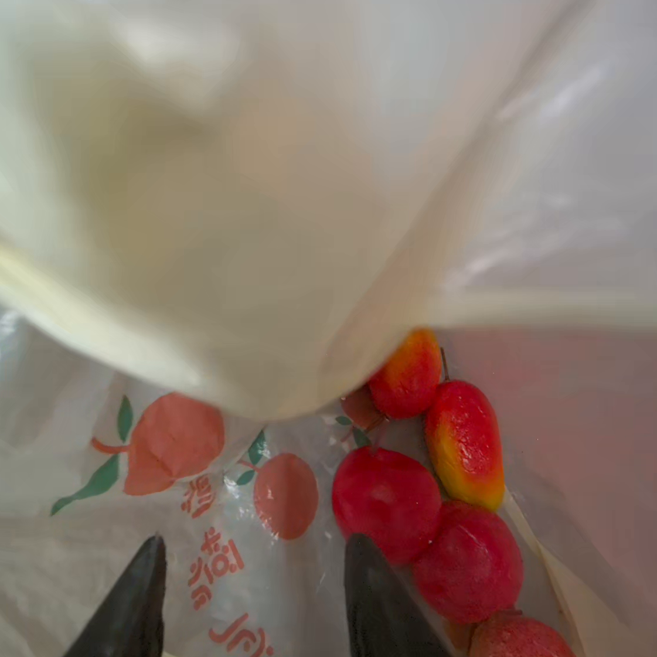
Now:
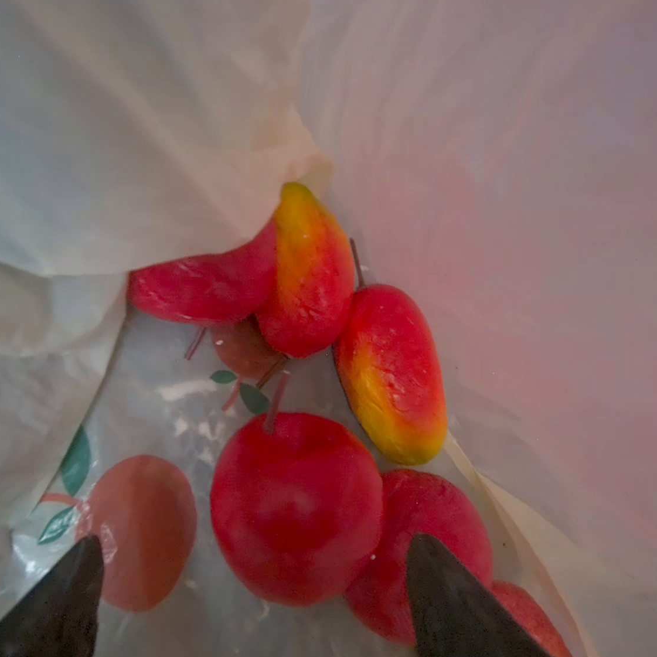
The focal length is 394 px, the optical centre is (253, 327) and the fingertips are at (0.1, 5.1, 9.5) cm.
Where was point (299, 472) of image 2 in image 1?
[389, 479]
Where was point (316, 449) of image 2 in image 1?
[399, 469]
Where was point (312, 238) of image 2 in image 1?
[413, 345]
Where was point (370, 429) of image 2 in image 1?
[444, 479]
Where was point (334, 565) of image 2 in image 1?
[404, 539]
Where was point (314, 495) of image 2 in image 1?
[397, 494]
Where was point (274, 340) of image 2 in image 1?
[380, 404]
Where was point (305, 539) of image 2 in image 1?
[389, 517]
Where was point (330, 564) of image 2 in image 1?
[401, 538]
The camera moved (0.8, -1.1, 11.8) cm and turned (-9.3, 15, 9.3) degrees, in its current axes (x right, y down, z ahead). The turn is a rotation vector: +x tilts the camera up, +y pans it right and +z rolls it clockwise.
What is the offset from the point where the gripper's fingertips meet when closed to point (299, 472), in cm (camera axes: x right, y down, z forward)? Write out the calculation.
Same point in image 1: (389, 479)
Lens distortion: small, but non-square pixels can throw off triangulation
Depth ≈ 13.3 cm
Right of the camera ≈ 1.5 cm
Down from the camera ≈ 4.6 cm
Offset = (right, down, depth) − fingertips = (1.5, 4.6, 13.3) − (0.1, 5.1, 9.5) = (1.4, -0.5, 3.8) cm
Between the fingers? no
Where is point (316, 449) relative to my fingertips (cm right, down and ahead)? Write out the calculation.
Same point in image 1: (399, 469)
Lens distortion: small, but non-square pixels can throw off triangulation
Depth ≈ 13.9 cm
Right of the camera ≈ 2.2 cm
Down from the camera ≈ 4.0 cm
Offset = (right, down, depth) − fingertips = (2.2, 4.0, 13.9) − (0.1, 5.1, 9.5) = (2.1, -1.1, 4.4) cm
Between the fingers? no
